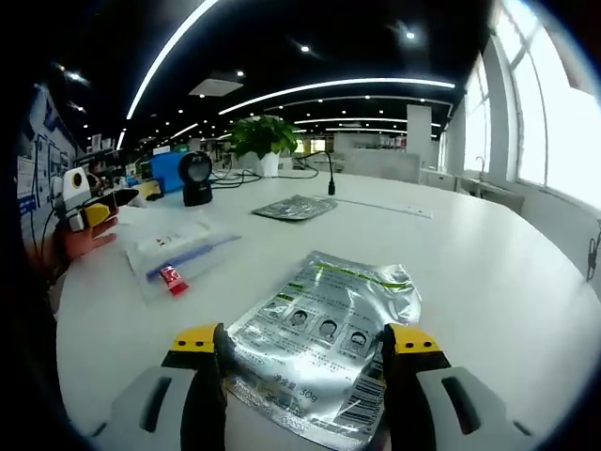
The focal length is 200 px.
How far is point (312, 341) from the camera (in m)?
0.10
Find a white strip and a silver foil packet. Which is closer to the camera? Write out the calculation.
White strip: pixel (353, 80), depth ≈ 312.6 cm
Silver foil packet: pixel (297, 207), depth ≈ 39.2 cm
Depths: 39.2 < 312.6
Closer: silver foil packet
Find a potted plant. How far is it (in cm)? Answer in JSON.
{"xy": [259, 136], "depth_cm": 81.0}
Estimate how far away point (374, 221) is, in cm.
33.3
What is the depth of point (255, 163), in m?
0.92
